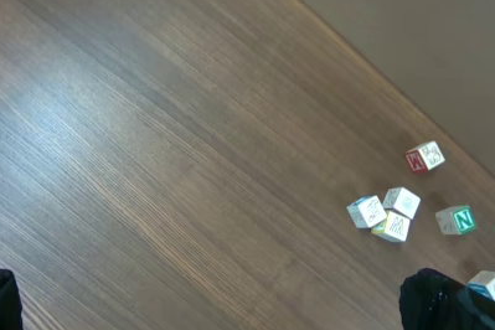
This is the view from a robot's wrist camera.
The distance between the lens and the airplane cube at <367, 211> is 49.2cm.
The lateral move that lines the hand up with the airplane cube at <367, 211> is 18.2cm right.
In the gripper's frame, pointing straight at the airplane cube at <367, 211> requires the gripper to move down.
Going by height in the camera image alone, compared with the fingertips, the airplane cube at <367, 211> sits higher.
